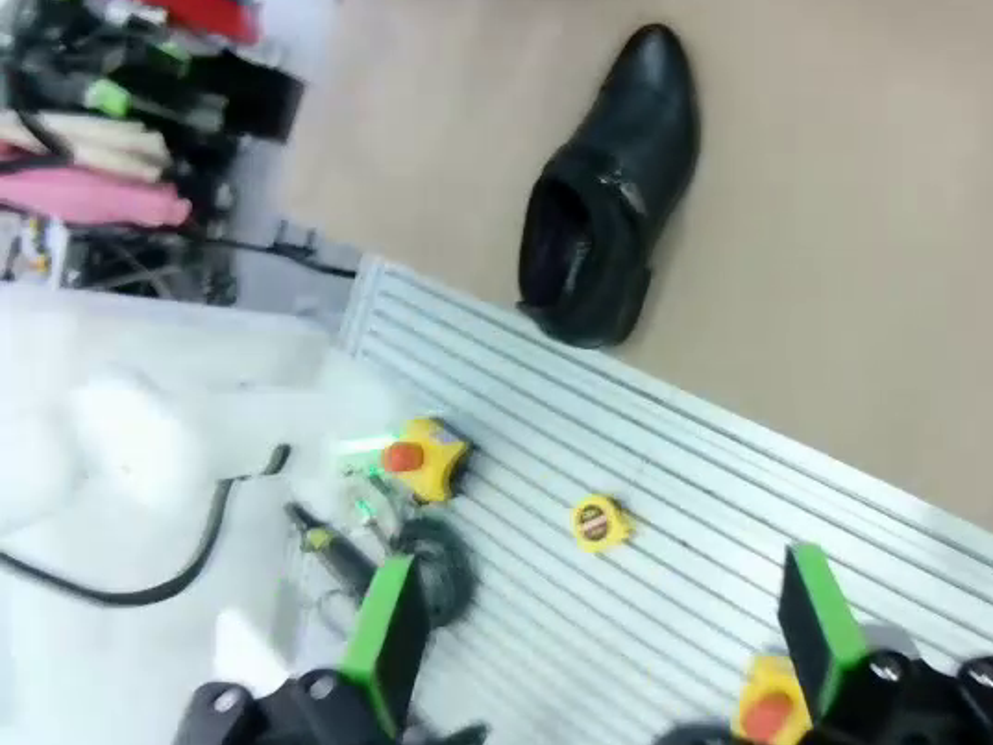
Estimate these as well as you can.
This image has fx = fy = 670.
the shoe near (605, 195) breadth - 102 mm
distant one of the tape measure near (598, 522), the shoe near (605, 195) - the tape measure
